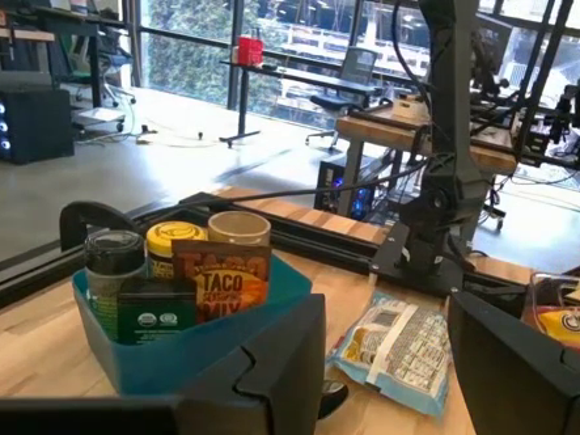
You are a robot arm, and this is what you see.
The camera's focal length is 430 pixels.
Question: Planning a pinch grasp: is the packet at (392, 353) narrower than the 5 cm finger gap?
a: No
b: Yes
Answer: a: No

